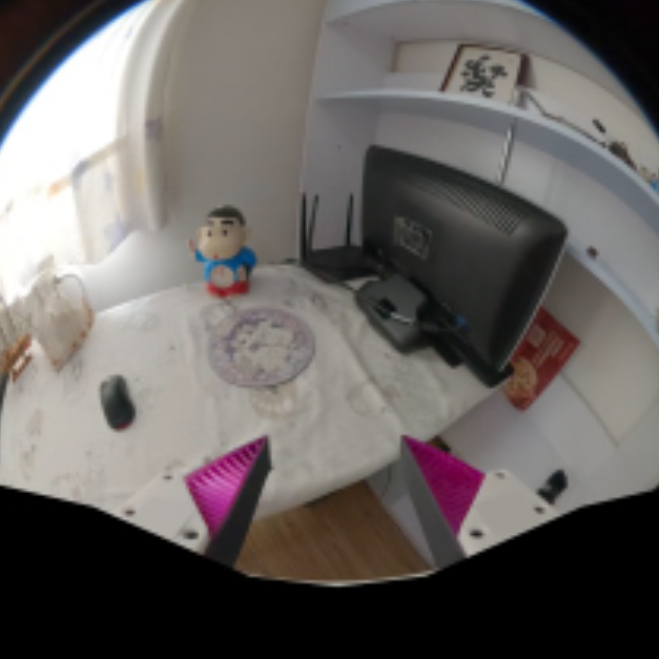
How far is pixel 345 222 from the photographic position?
3.349 ft

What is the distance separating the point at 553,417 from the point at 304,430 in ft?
2.403

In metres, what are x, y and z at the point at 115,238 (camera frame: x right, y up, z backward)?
(-0.640, 0.276, -0.592)

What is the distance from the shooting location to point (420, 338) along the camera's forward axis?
0.570m

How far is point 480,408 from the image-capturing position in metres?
0.690

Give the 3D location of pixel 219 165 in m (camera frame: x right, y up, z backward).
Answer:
(-0.355, 0.524, -0.713)

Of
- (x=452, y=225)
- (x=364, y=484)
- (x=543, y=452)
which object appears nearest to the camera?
(x=452, y=225)

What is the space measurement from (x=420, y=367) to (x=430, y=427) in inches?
5.67

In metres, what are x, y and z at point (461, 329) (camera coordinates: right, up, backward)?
(0.261, 0.001, -0.503)

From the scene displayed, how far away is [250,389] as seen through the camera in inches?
18.60

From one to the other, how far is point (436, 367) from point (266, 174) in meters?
0.788

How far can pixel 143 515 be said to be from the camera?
0.061m

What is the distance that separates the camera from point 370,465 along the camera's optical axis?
0.395 m

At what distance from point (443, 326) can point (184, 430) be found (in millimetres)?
527

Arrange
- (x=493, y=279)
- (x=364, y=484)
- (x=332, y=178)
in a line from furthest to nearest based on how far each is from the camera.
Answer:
(x=364, y=484) > (x=332, y=178) > (x=493, y=279)

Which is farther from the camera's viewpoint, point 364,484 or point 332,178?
point 364,484

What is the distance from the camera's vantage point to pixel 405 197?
0.496 meters

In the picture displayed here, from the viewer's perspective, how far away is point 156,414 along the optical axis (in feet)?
1.302

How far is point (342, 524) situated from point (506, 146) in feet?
4.579

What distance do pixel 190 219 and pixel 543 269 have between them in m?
0.955

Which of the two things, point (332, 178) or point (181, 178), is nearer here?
point (181, 178)

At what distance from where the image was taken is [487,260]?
15.19 inches
